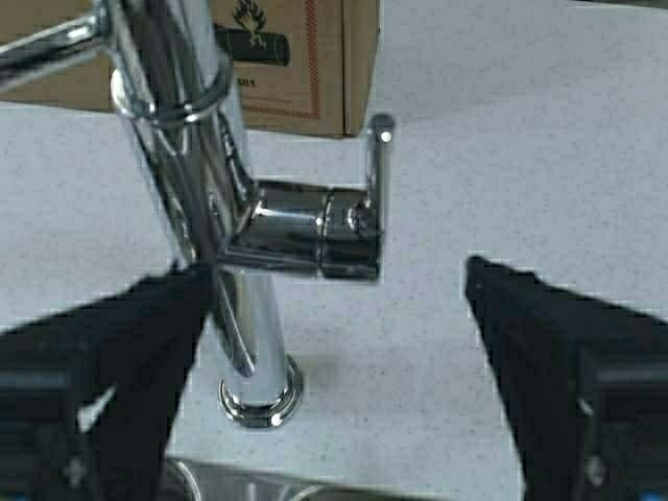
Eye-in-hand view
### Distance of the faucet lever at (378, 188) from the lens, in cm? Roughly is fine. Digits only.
24

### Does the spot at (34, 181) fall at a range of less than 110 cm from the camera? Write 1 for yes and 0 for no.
1

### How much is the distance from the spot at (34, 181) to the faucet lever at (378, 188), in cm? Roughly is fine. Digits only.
38

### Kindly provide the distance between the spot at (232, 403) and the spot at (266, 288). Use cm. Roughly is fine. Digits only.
13

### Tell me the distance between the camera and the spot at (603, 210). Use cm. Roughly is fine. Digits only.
50

